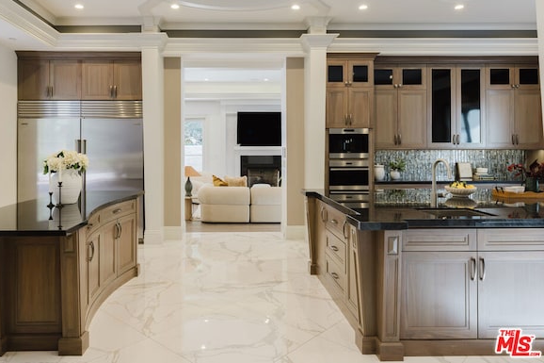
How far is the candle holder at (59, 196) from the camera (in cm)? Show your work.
Opposite edges: (58, 181), (59, 207)
Physical span: about 21.1 cm
Span in the image = sqrt((59 - 58)^2 + (207 - 181)^2) = 26 px
Focal length: about 380 px
Depth = focal length * physical span / span in the image = 380 * 21.1 / 26 = 308.4 cm
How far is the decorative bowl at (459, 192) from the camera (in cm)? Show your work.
Opposite edges: (445, 189), (476, 189)
Physical span: about 25.9 cm
Span in the image = 476 - 445 = 31 px
Depth = focal length * physical span / span in the image = 380 * 25.9 / 31 = 317.5 cm
